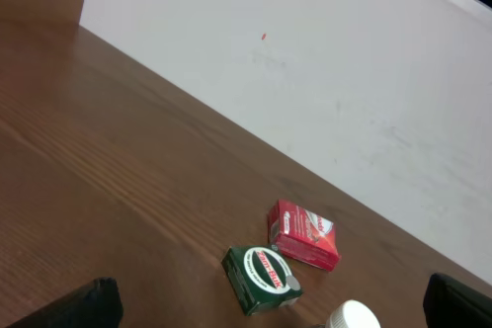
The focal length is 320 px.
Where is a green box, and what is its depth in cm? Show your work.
Pixel: (266, 286)
Endpoints: (248, 246), (275, 307)
Size in the image = √((275 - 248)² + (307 - 246)²) = 67 px
Actual size ≈ 6.4 cm
Distance = focal length · actual size / size in the image = 320 · 6.4 / 67 = 30.6 cm
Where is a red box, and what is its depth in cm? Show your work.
Pixel: (300, 232)
Endpoints: (268, 219), (337, 252)
Size in the image = √((337 - 268)² + (252 - 219)²) = 76 px
Actual size ≈ 9.5 cm
Distance = focal length · actual size / size in the image = 320 · 9.5 / 76 = 40.0 cm
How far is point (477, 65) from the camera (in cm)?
49.7
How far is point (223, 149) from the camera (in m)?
0.53
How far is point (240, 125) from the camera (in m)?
0.64
